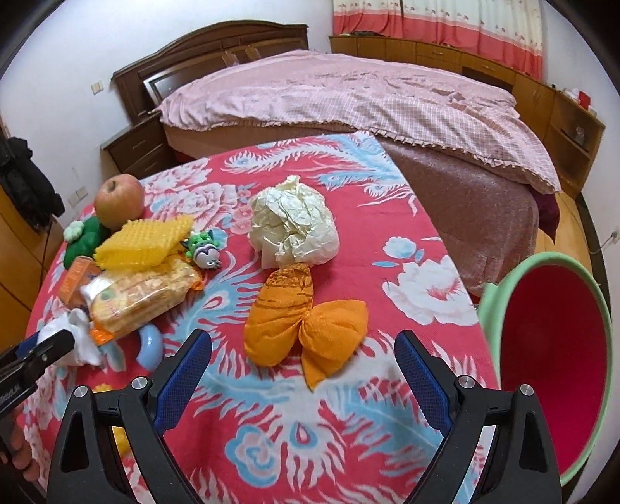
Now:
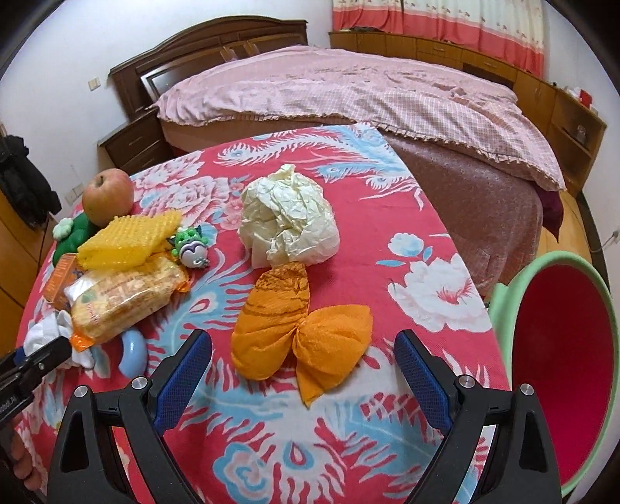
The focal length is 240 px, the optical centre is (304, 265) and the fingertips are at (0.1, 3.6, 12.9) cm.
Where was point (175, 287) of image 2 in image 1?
[190, 286]
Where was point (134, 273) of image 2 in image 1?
[151, 273]
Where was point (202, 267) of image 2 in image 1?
[215, 268]
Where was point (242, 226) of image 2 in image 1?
[252, 231]
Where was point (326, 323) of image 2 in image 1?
[327, 315]
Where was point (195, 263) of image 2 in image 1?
[208, 264]
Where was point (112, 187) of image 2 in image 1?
[125, 192]
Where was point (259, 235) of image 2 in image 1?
[268, 239]
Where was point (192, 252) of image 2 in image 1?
[206, 254]
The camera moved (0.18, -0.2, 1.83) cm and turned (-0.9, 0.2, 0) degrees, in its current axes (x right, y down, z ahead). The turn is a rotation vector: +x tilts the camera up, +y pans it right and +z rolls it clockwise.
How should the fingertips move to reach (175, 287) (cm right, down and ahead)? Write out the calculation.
In image 1: (190, 286)
Lens distortion: too large to triangulate
Depth by eye ≈ 14.2 cm
Right of the camera ≈ -8.5 cm
Down from the camera ≈ 1.5 cm
Offset = (right, down, depth) − fingertips = (-8.5, 1.5, 14.2) − (0.1, 3.6, 12.9) = (-8.6, -2.1, 1.3) cm
Would the fingertips close on that exact spot? no
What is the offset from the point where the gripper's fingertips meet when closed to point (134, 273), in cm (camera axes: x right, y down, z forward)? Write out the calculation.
In image 1: (151, 273)
Lens distortion: too large to triangulate
Depth by eye ≈ 13.5 cm
Right of the camera ≈ -11.7 cm
Down from the camera ≈ 0.5 cm
Offset = (right, down, depth) − fingertips = (-11.7, 0.5, 13.5) − (0.1, 3.6, 12.9) = (-11.8, -3.1, 0.6) cm
Would the fingertips close on that exact spot? no
